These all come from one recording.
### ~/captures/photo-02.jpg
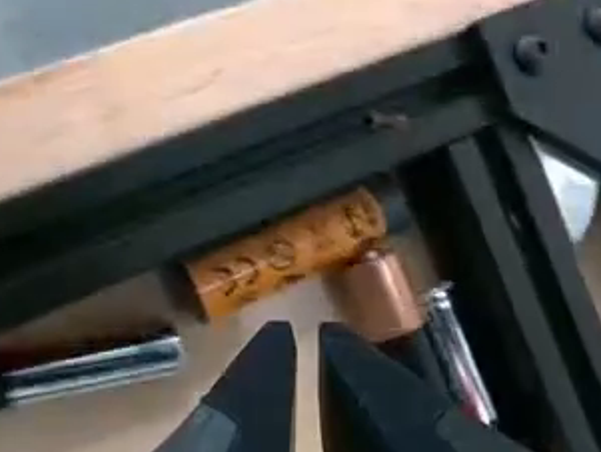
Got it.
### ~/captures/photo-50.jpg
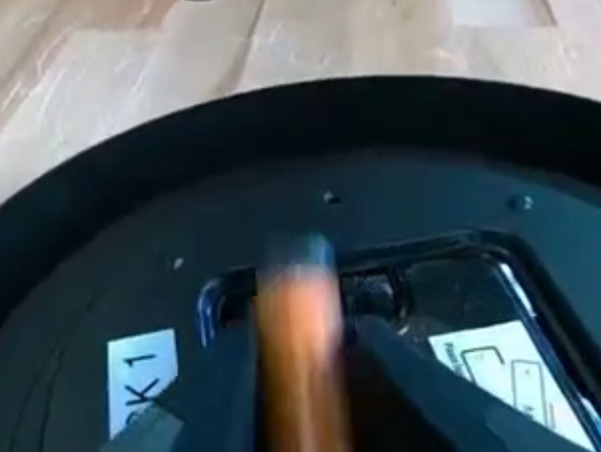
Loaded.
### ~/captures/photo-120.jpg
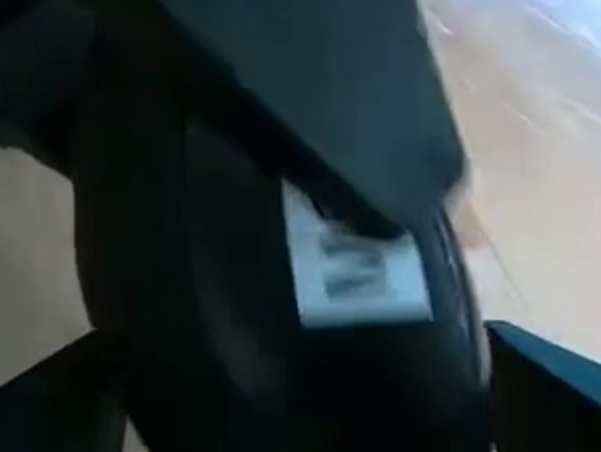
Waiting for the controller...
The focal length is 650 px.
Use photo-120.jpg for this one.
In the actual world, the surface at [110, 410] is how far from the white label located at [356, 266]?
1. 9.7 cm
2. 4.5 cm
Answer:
2. 4.5 cm
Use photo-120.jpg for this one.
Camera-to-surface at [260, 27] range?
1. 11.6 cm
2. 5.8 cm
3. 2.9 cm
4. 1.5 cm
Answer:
2. 5.8 cm
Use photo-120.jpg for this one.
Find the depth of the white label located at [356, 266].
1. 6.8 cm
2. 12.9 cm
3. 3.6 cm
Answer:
1. 6.8 cm
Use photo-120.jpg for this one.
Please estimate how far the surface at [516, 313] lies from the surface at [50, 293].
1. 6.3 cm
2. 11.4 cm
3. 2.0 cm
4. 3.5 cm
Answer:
2. 11.4 cm
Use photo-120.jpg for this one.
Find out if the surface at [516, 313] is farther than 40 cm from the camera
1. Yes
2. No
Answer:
2. No
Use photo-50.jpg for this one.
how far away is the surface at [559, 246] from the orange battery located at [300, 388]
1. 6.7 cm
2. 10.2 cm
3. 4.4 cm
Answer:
1. 6.7 cm
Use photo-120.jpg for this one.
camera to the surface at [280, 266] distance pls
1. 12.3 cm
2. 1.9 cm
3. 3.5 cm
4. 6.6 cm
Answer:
4. 6.6 cm
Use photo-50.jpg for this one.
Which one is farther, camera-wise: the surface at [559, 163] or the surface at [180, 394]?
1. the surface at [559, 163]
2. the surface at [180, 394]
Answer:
1. the surface at [559, 163]
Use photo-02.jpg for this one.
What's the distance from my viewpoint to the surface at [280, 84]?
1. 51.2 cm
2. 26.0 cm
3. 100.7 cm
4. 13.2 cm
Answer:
4. 13.2 cm
